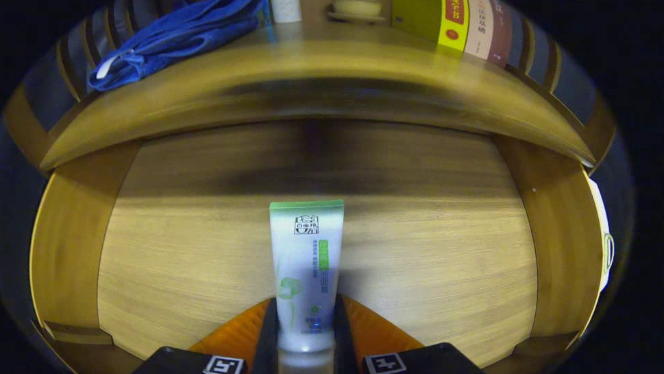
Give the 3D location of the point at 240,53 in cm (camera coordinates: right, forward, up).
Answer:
(-5.7, 11.9, 10.8)

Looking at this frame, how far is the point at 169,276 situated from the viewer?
144 mm

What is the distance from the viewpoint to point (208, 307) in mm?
133

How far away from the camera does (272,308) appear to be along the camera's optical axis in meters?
0.112

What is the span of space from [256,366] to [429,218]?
0.186 metres

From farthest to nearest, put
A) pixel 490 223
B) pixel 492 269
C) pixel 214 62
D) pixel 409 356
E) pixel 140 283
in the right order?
pixel 490 223, pixel 492 269, pixel 140 283, pixel 214 62, pixel 409 356

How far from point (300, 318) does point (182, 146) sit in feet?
0.839

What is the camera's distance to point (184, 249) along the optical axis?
16.1 centimetres

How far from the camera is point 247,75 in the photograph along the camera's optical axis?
0.095 metres

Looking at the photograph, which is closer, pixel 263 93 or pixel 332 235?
pixel 263 93

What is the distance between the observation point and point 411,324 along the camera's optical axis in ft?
0.446

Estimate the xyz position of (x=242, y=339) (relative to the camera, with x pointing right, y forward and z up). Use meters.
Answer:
(-0.040, 0.076, -0.082)

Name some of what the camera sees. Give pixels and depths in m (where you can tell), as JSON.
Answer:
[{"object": "wooden drawer", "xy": [423, 246], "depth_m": 0.176}, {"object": "saucer", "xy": [358, 19]}, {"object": "countertop", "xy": [300, 67], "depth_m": 0.098}, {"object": "folded blue cloth", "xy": [177, 36]}]

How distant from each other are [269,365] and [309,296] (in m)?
0.051

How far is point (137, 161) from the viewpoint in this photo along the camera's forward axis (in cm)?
21.7

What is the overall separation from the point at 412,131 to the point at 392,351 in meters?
0.255

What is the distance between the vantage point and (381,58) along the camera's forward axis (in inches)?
4.43

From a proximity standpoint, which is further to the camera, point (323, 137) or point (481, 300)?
point (323, 137)
